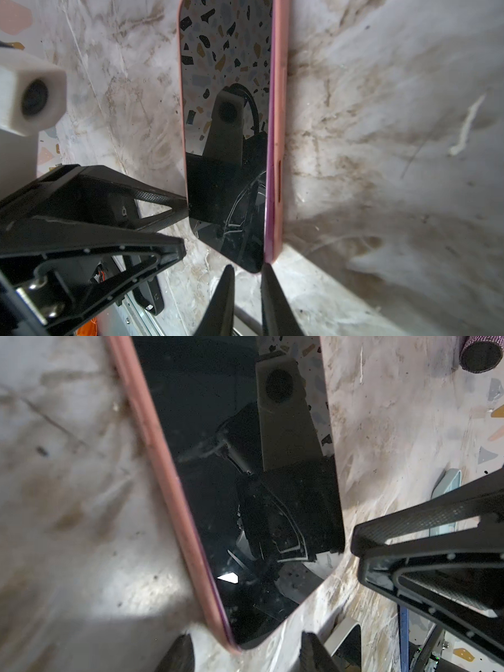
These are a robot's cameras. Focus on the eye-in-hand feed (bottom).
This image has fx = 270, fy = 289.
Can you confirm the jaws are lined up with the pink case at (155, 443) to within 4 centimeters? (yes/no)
No
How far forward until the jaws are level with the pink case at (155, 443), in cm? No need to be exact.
1 centimeter ahead.
